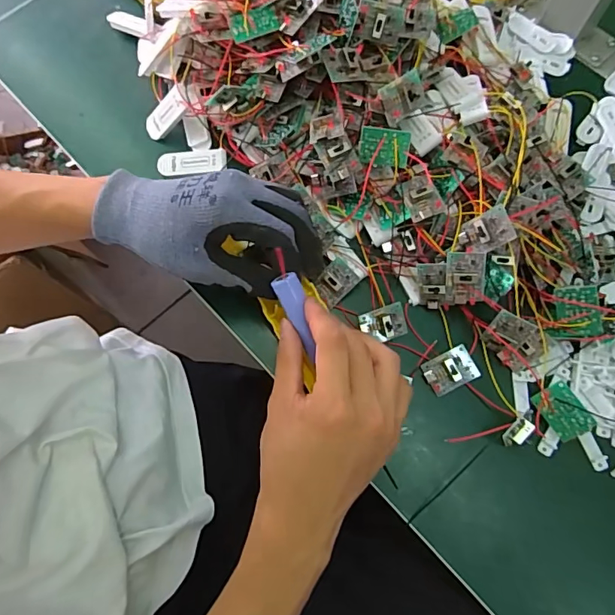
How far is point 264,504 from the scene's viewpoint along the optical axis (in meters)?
0.29

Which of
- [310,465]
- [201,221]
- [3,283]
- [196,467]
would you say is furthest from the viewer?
[3,283]

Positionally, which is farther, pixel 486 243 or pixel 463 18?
pixel 463 18

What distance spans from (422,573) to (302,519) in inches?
6.00

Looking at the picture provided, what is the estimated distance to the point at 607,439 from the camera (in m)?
0.33

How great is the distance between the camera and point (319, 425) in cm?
26.5

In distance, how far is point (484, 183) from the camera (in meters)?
0.34

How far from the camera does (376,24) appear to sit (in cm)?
35.1

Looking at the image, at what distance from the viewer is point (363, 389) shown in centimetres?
28.3

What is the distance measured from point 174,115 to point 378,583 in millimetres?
412

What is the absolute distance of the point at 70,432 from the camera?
0.39 metres

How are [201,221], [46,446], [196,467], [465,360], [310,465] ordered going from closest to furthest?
[310,465]
[201,221]
[465,360]
[46,446]
[196,467]

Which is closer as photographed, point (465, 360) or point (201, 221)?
point (201, 221)

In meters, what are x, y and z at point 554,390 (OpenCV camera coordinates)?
(0.169, 0.057, 0.324)

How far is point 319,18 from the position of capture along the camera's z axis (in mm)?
362

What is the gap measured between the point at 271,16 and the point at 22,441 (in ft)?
1.25

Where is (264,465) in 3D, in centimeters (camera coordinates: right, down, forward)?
(-2.7, 9.8, 29.3)

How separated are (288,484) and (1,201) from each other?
27.9 centimetres

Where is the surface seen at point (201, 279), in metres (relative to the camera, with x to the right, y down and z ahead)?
(-0.074, -0.020, 0.327)

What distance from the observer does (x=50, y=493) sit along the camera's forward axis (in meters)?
0.36

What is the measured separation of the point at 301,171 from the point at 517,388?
23.4 cm

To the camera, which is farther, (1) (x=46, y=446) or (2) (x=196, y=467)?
(2) (x=196, y=467)

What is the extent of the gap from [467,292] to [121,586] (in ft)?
1.12
